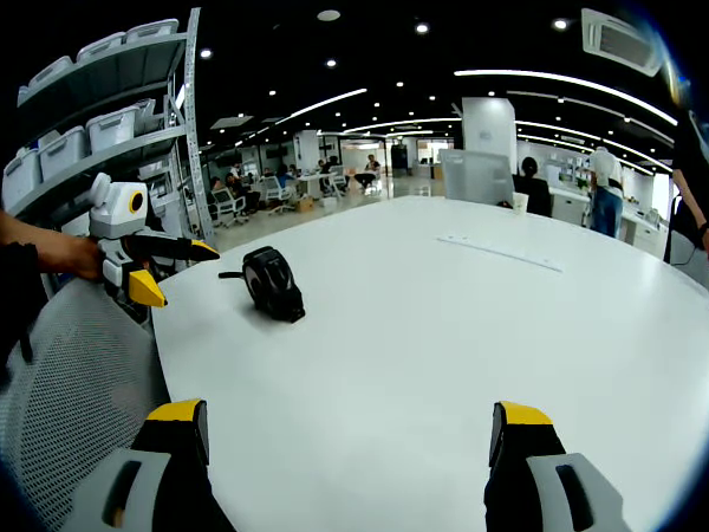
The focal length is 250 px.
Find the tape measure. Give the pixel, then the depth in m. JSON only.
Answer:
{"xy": [272, 283], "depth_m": 0.295}

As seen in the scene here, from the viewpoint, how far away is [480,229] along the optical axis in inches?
24.42

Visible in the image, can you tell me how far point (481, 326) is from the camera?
264mm

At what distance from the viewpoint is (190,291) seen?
0.416 m

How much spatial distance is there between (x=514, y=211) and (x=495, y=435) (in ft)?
3.263

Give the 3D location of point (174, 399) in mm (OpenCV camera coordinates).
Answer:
(-189, 136, 183)

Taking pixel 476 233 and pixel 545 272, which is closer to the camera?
pixel 545 272

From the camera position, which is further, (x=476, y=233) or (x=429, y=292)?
(x=476, y=233)

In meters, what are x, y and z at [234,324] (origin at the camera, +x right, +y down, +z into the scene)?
(-0.164, 0.078, 0.308)

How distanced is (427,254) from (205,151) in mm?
5976

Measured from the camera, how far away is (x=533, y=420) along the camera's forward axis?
6.5cm

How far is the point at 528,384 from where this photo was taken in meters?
0.175

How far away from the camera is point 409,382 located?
0.671 feet

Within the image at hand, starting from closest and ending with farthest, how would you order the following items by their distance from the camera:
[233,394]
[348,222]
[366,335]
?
[233,394] < [366,335] < [348,222]

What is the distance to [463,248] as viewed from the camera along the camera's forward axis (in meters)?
0.497

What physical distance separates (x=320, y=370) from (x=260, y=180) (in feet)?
16.755

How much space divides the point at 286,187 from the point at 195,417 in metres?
4.974

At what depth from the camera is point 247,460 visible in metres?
0.134
